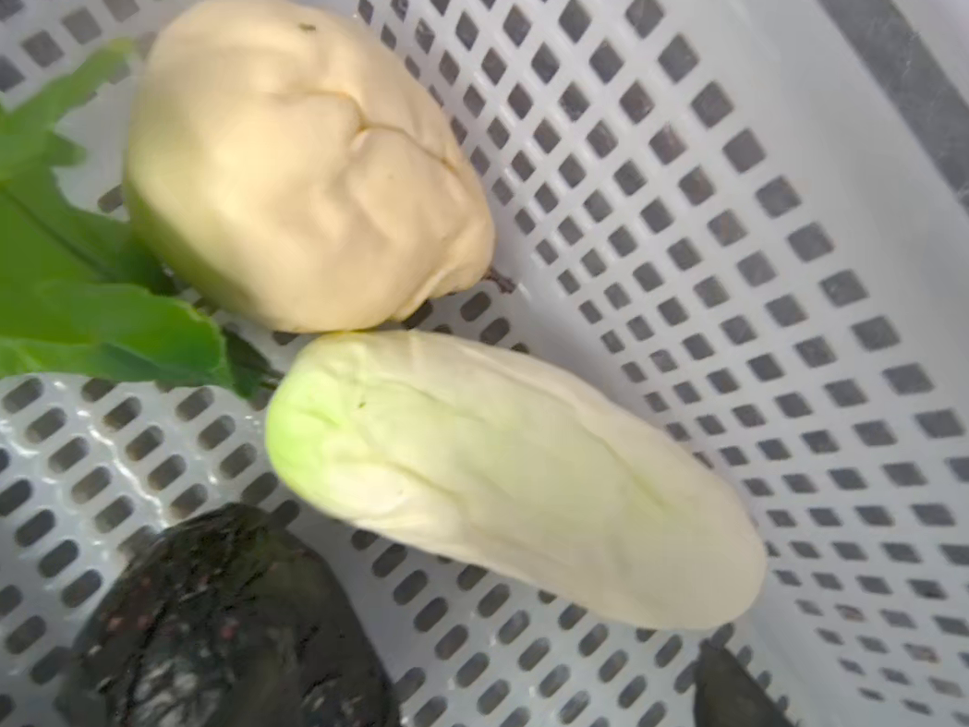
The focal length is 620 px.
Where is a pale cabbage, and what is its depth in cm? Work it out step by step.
Location: (519, 476)
Endpoints: (284, 382), (765, 563)
Size in the image = √((765 - 284)² + (563 - 382)²) = 514 px
True size ≈ 13.0 cm
Distance from the camera = focal length · true size / size in the image = 620 · 13.0 / 514 = 15.7 cm
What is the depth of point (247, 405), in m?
0.18
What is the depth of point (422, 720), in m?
0.18
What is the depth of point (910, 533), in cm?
16.0
